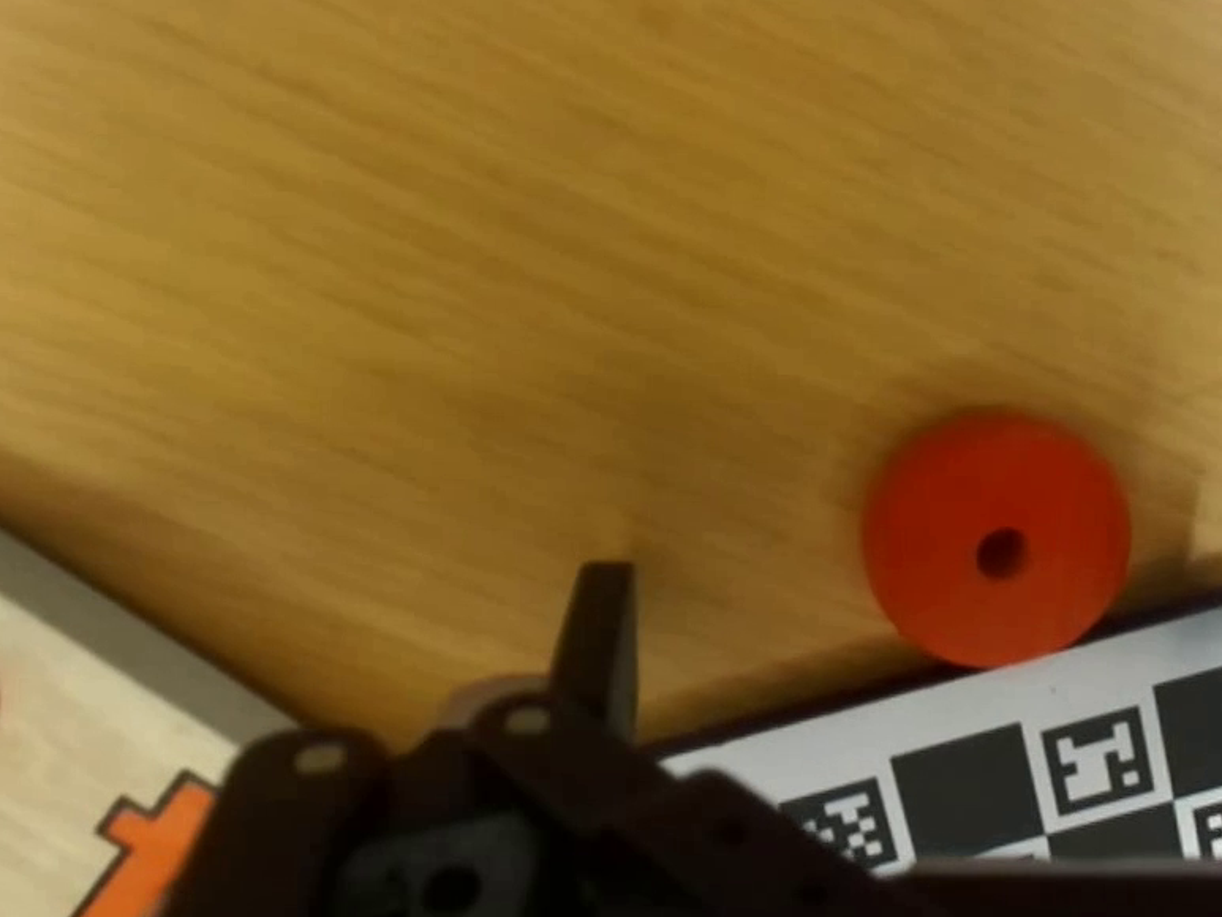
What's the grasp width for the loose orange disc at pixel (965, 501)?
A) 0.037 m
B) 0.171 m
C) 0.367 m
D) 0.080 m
A
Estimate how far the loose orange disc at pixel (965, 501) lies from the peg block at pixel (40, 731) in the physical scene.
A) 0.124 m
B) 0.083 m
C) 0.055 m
A
